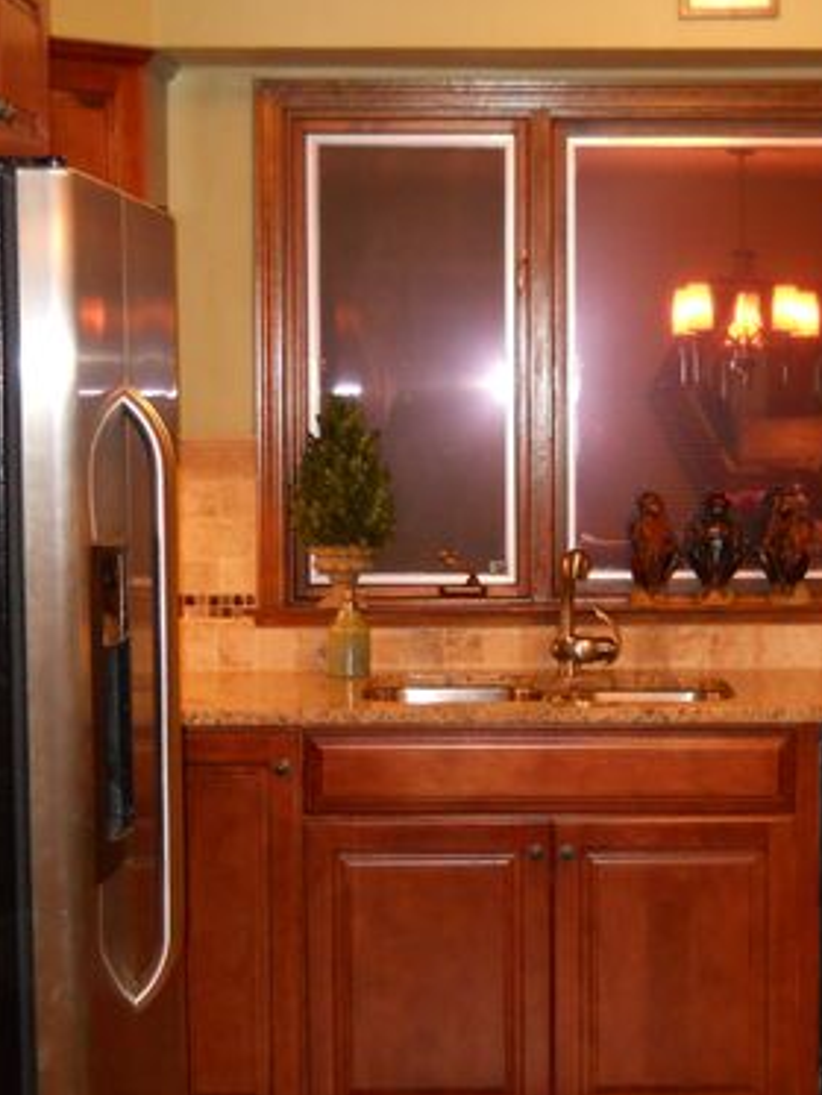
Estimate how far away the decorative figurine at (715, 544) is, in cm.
547.7
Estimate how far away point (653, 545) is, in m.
5.465
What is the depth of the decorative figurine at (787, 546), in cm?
548.8
